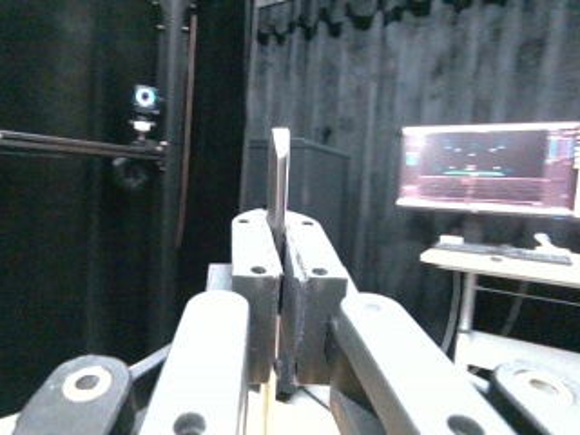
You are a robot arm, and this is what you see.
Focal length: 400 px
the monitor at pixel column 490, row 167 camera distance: 1.57 m
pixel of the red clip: Not found
